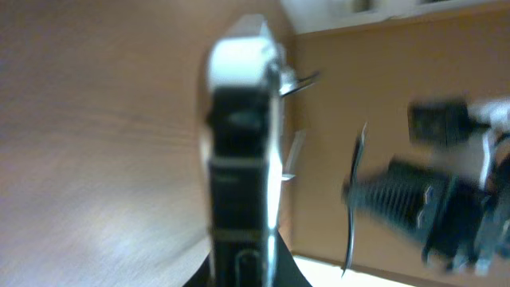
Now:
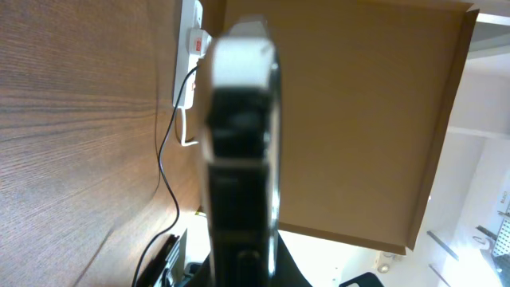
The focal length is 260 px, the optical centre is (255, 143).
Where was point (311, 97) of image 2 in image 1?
[400, 125]
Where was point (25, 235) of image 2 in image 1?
[154, 218]
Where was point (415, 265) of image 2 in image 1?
out of view
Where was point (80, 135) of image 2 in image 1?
[191, 146]
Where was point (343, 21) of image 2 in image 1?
[423, 43]
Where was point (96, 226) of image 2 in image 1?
[201, 231]
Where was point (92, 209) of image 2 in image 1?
[198, 214]
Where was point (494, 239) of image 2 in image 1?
out of view
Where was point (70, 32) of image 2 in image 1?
[186, 68]
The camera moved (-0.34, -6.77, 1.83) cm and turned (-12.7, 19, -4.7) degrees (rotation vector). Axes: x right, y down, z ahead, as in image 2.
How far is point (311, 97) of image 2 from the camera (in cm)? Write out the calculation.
Match in image 1: (400, 125)
Lens distortion: small
Without the rotation = (400, 125) rotated by (12.7, -19, 4.7) degrees = (307, 78)
Shift in y = 78 - 97 = -19 px
Pixels from centre = 78 - 143 = -65 px
Depth = (focal length * move down - pixels from centre * move ahead) / shift = (260 * (-6.77) - (-65) * 1.83) / (-19) = (-1760.2 - (-118.95)) / (-19) = -1641.25 / (-19) = 86.4 cm
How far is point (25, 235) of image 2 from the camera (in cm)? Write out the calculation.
Match in image 1: (154, 218)
Lens distortion: small
Without the rotation = (154, 218) rotated by (12.7, -19, 4.7) degrees = (37, 154)
Shift in y = 154 - 235 = -81 px
Pixels from centre = 154 - 143 = 11 px
Depth = (focal length * move down - pixels from centre * move ahead) / shift = (260 * (-6.77) - 11 * 1.83) / (-81) = (-1760.2 - 20.13) / (-81) = -1780.33 / (-81) = 22.0 cm
